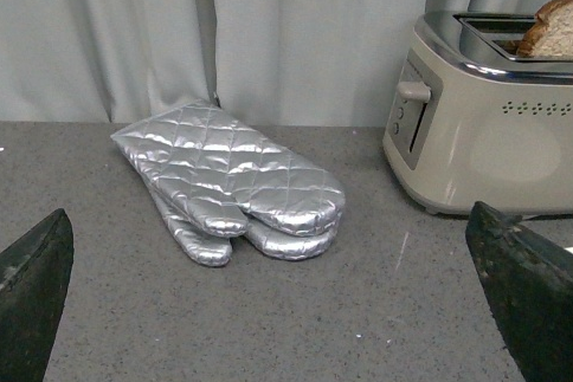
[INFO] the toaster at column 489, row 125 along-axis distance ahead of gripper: 31.4 cm
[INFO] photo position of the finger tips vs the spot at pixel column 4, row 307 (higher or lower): higher
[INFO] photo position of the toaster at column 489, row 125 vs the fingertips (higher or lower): higher
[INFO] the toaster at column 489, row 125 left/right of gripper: right
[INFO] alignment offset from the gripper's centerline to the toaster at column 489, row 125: right: 24.9 cm, down: 15.2 cm
